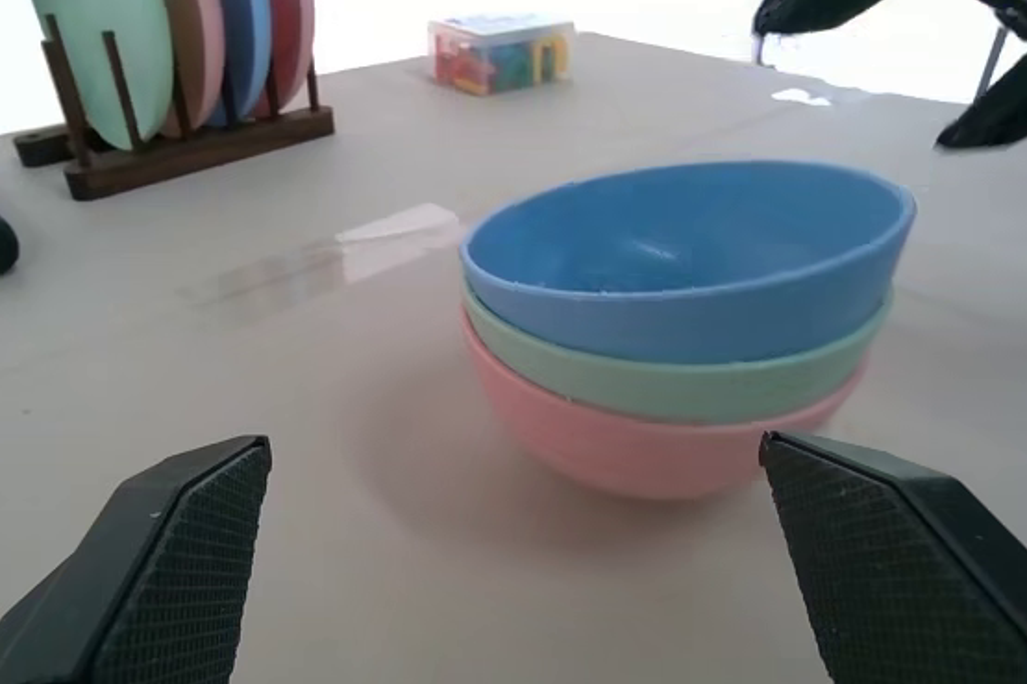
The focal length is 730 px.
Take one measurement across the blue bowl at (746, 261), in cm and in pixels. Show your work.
True span ~ 12.2 cm
Edges: (468, 275), (898, 254)
Apparent span = sqrt((898 - 468)**2 + (275 - 254)**2) = 431 px
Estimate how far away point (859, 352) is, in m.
0.21
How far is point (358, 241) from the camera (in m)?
0.45
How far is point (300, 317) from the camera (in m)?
0.37
